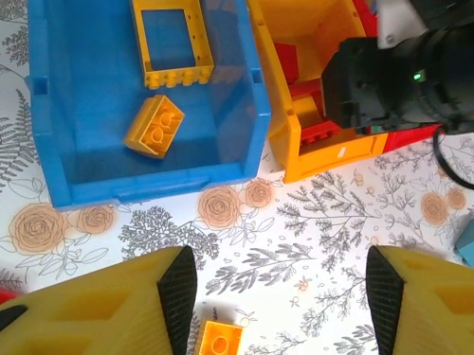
Which way must the yellow bin at pixel (312, 19) move to reach the orange lego at pixel (154, 128), left or right?
[a] left
[b] right
a
In the image, is the yellow bin at pixel (312, 19) up or down from the orange lego at pixel (154, 128)?
[a] down
[b] up
b
Would the orange lego at pixel (154, 128) be narrow enough for fingers opened to 4.8 cm?
[a] Yes
[b] No
a
